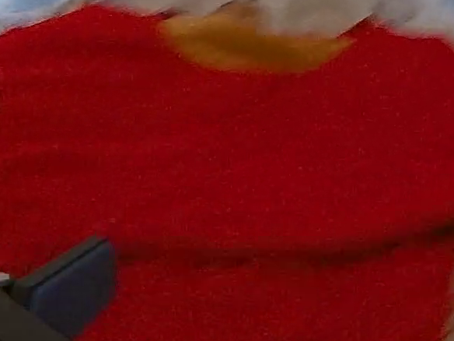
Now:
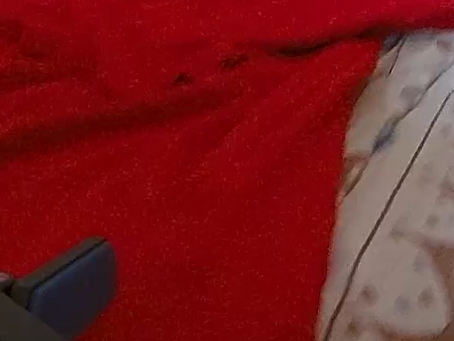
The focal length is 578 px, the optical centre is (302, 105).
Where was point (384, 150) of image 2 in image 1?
out of view
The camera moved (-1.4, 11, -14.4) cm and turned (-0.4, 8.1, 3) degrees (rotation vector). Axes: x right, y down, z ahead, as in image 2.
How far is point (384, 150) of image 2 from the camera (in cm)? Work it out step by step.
Same point in image 1: out of view, so can't triangulate
Estimated depth ≈ 28.4 cm
